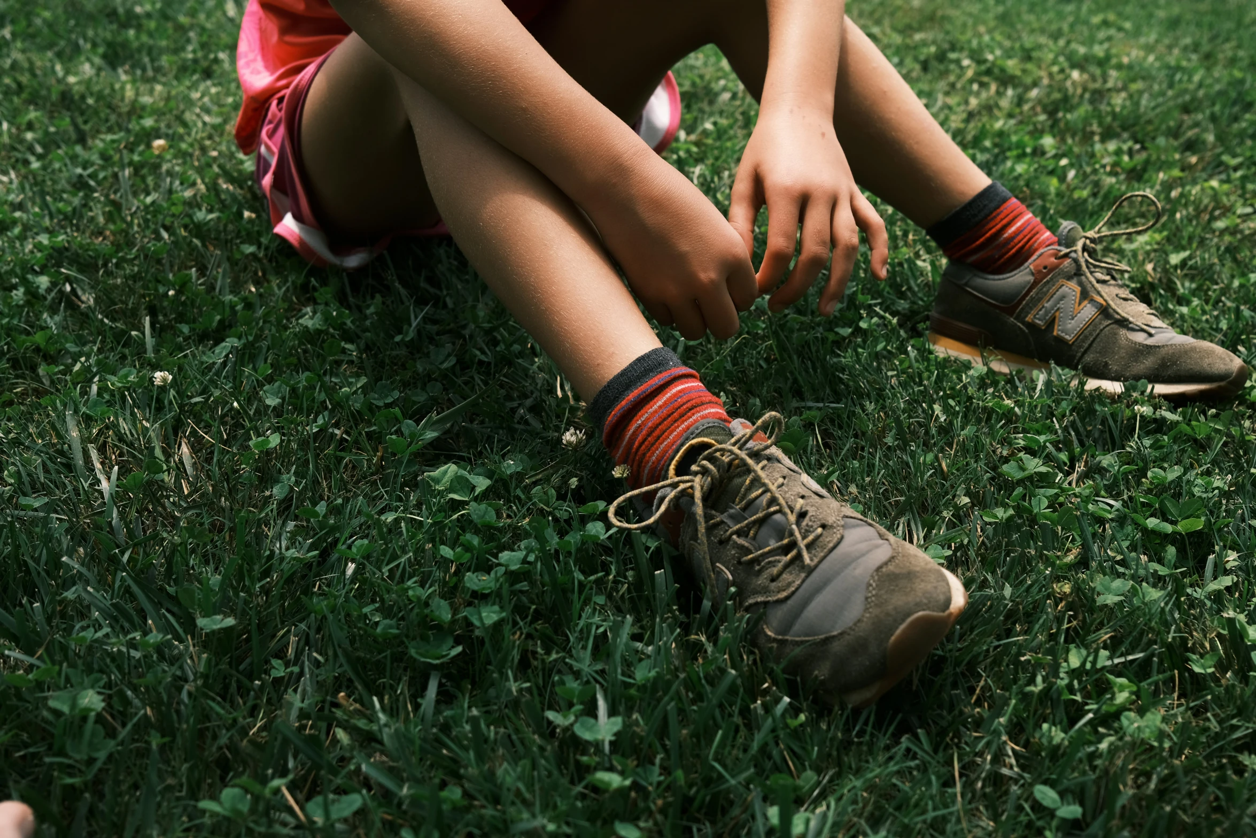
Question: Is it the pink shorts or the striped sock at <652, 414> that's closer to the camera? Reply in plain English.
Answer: The striped sock is nearer.

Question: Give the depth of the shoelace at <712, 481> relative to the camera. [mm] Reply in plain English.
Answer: The shoelace at <712, 481> sits about 907 mm away.

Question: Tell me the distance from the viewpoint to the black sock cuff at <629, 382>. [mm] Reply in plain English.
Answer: I'd say 930 mm.

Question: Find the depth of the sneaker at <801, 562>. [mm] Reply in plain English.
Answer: The camera is 878 mm from the sneaker at <801, 562>.

